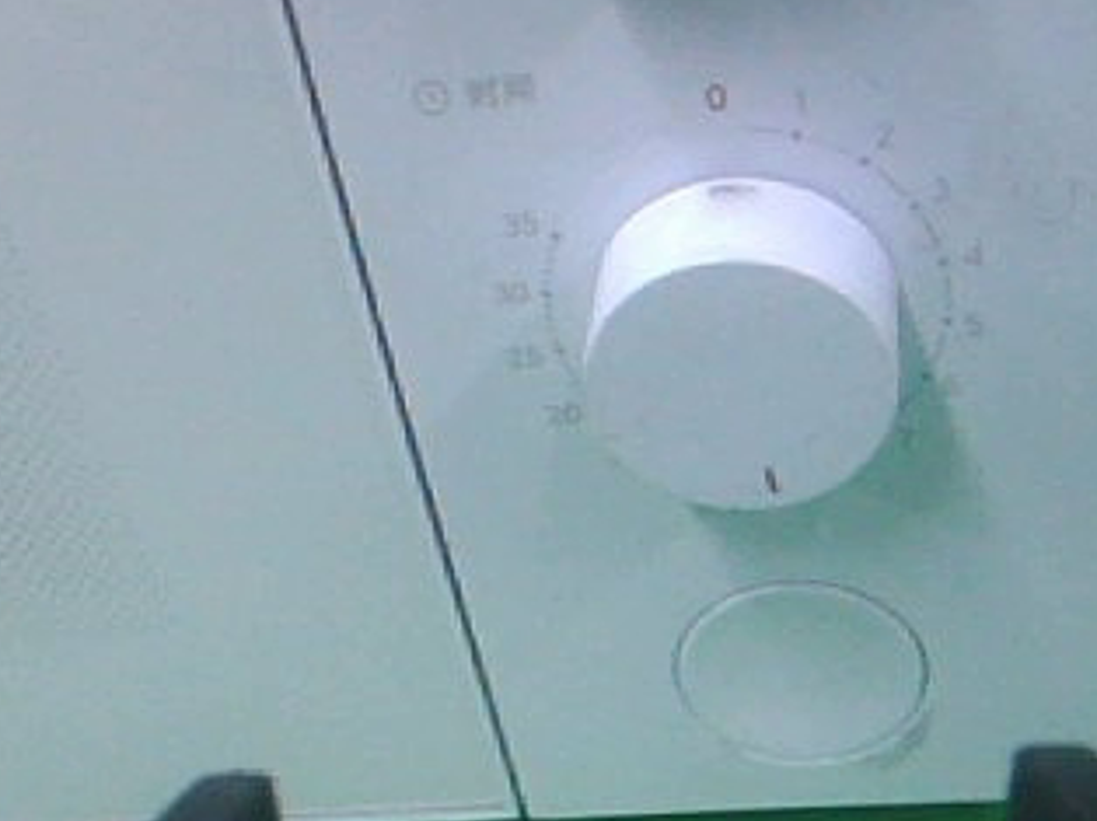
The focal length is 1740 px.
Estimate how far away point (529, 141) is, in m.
0.200
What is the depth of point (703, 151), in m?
0.198
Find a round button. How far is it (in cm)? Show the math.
Pixel: (805, 672)
Edge pixels: (676, 676), (927, 676)
Span in pixels = 927 − 676 = 251 px
Physical span ≈ 3.5 cm
Distance from the camera = focal length × physical span ÷ span in pixels = 1740 × 3.5 ÷ 251 = 24.3 cm
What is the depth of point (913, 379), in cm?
21.4
